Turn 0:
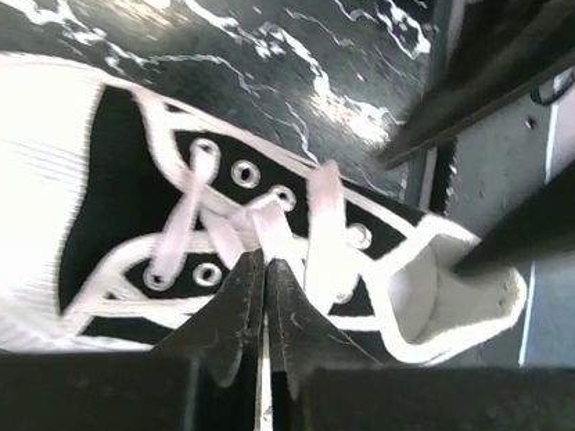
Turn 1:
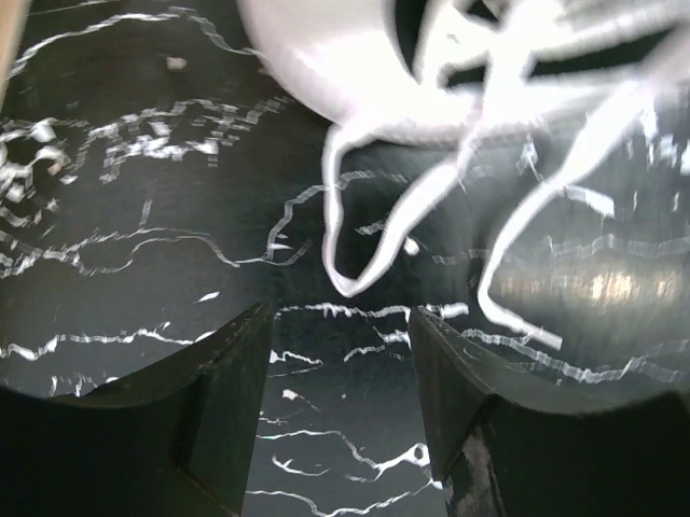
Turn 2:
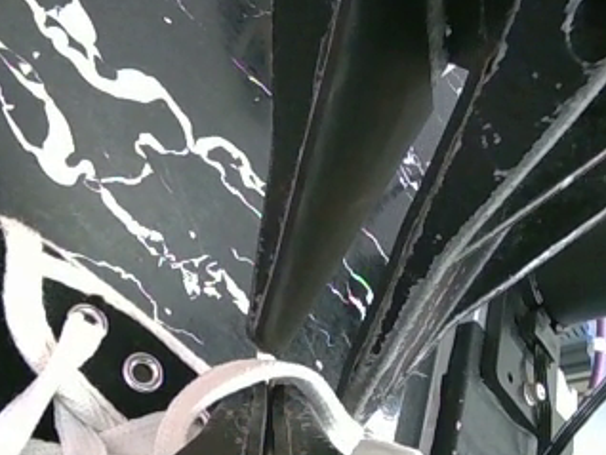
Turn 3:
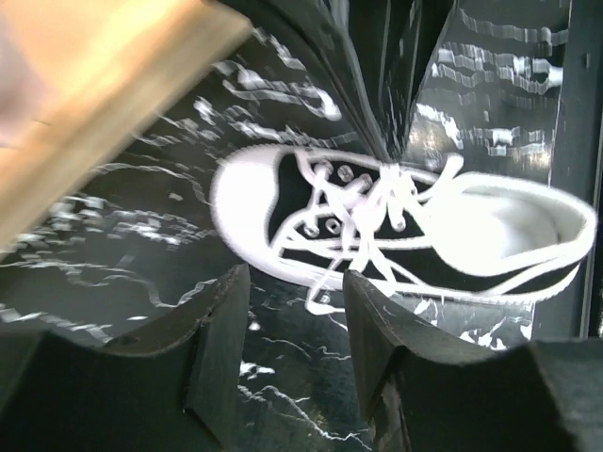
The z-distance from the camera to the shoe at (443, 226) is 8.2 inches.
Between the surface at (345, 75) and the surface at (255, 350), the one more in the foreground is the surface at (345, 75).
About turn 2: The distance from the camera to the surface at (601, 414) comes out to 19.8 inches.
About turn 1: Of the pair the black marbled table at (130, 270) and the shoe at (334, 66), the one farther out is the black marbled table.
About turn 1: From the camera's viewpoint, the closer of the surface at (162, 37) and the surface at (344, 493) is the surface at (162, 37).
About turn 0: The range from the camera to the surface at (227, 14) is 9.4 inches.
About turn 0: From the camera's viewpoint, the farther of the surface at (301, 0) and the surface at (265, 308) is the surface at (301, 0).
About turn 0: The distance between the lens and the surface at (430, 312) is 10.7 inches.
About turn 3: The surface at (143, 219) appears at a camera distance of 12.0 inches.
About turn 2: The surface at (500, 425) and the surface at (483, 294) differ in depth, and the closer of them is the surface at (483, 294).
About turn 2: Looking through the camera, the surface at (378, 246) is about 13.8 inches away.
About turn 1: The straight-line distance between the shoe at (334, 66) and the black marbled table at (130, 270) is 5.4 inches.
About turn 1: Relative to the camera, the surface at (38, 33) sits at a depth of 7.2 inches.
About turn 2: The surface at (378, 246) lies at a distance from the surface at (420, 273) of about 8.9 inches.
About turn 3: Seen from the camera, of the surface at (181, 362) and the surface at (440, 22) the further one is the surface at (440, 22).
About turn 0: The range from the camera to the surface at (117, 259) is 6.4 inches.
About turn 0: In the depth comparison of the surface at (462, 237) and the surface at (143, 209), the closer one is the surface at (143, 209).
